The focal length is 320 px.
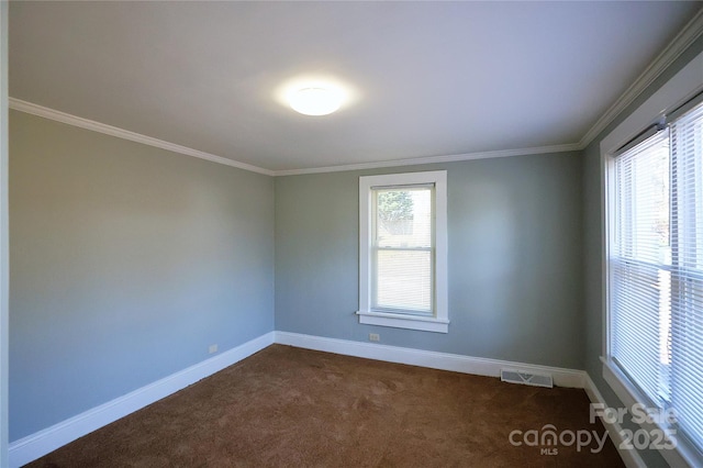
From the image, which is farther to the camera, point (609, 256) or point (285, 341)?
point (285, 341)

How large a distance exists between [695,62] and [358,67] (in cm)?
148

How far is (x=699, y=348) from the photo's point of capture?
1.41 meters

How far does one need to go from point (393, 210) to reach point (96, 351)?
10.4ft

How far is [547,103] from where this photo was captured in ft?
7.07

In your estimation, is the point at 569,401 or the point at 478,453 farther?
the point at 569,401

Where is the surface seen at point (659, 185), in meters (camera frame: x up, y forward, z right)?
(0.28, 1.78, 1.74)

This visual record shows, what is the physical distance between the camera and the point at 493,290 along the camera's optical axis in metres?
3.41

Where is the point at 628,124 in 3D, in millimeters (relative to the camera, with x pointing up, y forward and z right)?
(697, 2012, 1770)

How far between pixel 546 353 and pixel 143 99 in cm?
412

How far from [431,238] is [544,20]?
8.44 ft

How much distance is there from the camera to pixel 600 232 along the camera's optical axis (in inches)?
102

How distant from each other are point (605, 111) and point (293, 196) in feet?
11.1

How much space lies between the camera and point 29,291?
215 cm

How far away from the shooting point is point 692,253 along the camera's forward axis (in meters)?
1.48

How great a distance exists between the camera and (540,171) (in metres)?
3.24

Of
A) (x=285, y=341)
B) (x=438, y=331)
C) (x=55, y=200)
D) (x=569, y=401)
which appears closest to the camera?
(x=55, y=200)

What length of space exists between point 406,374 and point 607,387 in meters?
1.75

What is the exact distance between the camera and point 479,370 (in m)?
3.43

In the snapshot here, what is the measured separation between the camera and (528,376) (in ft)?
10.6

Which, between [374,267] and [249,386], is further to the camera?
[374,267]

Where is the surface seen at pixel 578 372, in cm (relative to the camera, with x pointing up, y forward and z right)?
(-136, 310, 223)

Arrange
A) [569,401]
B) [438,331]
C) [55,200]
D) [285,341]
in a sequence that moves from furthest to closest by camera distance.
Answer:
[285,341] → [438,331] → [569,401] → [55,200]
